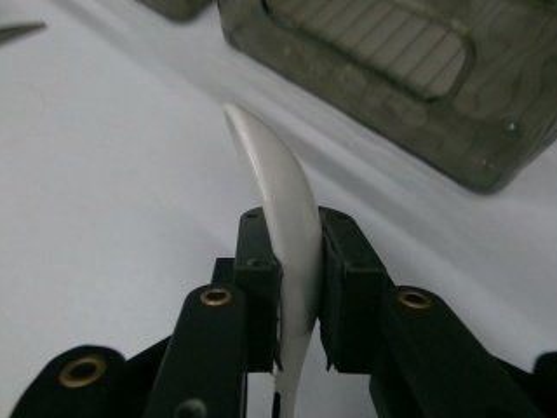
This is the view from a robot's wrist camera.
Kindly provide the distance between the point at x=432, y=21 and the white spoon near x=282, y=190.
3 inches
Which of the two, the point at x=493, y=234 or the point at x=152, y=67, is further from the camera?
the point at x=152, y=67
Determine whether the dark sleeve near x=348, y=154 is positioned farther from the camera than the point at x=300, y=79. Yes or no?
not visible
